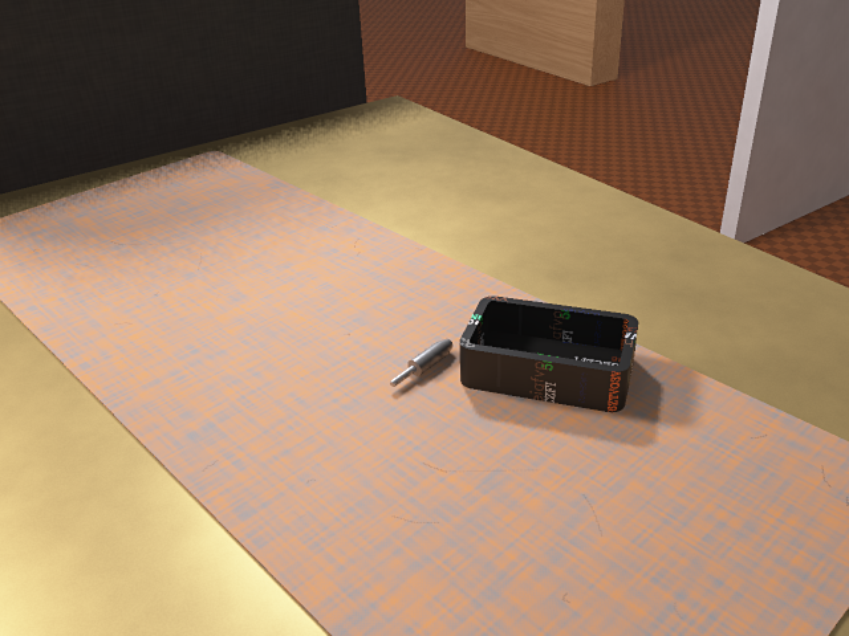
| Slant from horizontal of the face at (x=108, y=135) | 90 degrees |
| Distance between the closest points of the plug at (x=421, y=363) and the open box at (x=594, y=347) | 1.1cm |
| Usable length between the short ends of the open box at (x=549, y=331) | 7.7cm |
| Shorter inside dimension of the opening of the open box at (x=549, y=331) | 4.4cm |
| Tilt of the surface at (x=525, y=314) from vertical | 0 degrees |
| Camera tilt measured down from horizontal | 33 degrees |
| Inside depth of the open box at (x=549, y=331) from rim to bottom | 2.0cm |
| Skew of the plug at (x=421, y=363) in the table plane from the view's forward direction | 42 degrees |
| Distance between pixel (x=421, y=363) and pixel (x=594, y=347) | 9.7cm |
